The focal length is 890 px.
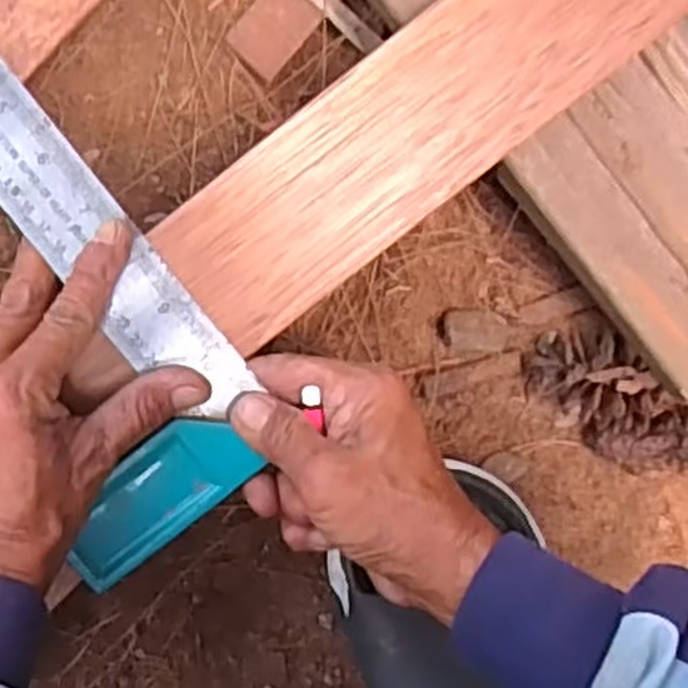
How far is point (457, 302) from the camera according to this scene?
17.63 inches

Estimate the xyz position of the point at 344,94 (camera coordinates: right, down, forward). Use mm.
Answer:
(-1, -100, 364)

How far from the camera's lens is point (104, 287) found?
0.341 m

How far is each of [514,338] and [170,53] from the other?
0.216 m

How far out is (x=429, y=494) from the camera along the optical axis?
33.4cm

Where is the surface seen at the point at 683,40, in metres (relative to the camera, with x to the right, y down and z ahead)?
(0.139, -0.126, 0.395)

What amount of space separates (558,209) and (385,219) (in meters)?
0.077

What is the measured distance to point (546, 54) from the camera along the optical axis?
1.228 feet

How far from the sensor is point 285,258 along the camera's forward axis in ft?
1.203

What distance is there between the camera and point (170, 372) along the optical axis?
1.152 ft

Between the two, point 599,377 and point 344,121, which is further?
point 599,377

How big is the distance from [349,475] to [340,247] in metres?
0.098

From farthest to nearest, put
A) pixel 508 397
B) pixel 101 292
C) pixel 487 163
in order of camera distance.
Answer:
pixel 508 397
pixel 487 163
pixel 101 292

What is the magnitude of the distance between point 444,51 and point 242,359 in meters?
0.148

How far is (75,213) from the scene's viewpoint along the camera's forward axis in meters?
0.352

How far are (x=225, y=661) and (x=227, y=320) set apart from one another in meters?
0.197

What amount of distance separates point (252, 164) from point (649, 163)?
0.558ft

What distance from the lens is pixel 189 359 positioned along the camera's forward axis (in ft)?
1.197

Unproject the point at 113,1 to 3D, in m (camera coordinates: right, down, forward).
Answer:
(-0.107, -0.158, 0.406)

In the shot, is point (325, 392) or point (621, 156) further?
point (621, 156)

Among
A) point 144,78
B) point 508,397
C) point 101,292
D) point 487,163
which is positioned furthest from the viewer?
point 508,397

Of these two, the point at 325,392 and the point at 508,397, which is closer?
the point at 325,392

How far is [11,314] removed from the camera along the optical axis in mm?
337
